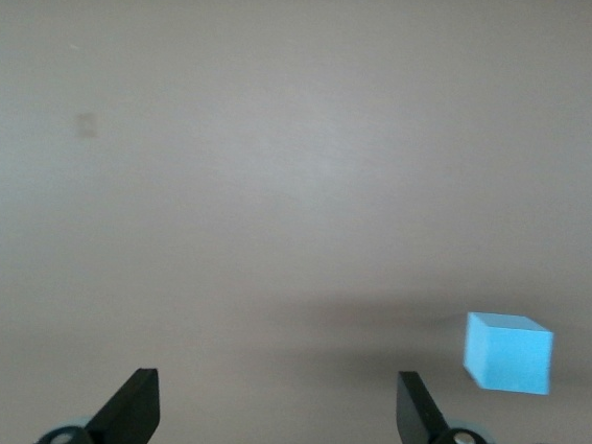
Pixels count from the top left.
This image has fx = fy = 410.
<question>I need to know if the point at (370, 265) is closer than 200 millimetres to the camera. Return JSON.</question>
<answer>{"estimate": false}</answer>
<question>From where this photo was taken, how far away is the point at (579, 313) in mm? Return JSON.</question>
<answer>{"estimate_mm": 417}</answer>
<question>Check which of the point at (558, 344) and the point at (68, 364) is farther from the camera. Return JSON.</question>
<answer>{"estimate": "point at (68, 364)"}</answer>
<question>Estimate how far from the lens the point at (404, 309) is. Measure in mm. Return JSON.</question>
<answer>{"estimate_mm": 439}</answer>
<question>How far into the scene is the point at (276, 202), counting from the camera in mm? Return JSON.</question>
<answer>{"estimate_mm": 452}</answer>
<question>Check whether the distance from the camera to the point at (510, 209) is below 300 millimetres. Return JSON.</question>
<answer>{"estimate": false}</answer>
